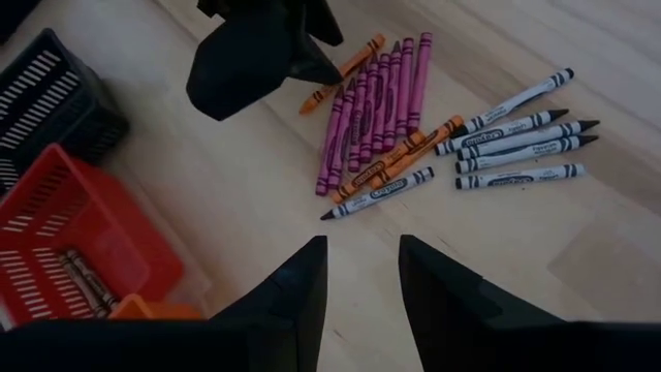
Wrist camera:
If the gripper were directly over the grey-white crayon at [561, 145] but should be over the brown-orange crayon stick at [441, 133], which way should it shift to correct the error, right or left?
left
If I drag the grey-white crayon at [561, 145] straight toward the orange crayon at [377, 41], which way does it move in the image, right or left?
left
Seen from the wrist camera, should the robot steer its gripper right or left to retreat from the brown-orange crayon stick at [441, 133]?
left
